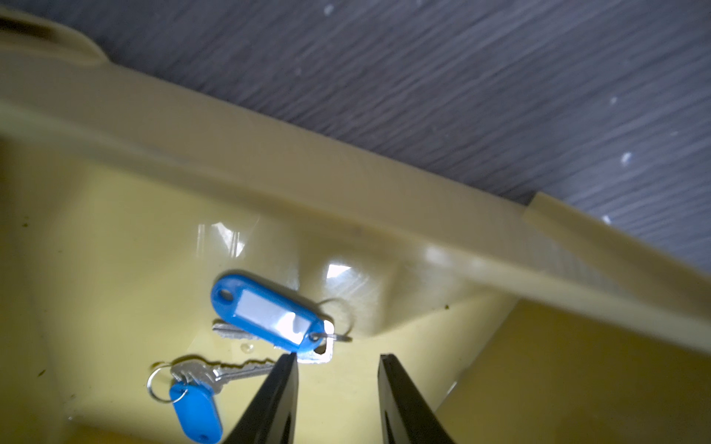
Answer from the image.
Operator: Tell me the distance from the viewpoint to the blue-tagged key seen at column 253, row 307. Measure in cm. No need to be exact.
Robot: 10cm
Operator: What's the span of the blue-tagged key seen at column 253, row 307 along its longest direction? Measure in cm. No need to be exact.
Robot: 5cm
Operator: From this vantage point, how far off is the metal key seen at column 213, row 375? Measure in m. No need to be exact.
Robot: 0.12m
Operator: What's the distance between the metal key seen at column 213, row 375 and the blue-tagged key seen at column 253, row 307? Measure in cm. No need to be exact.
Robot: 5cm
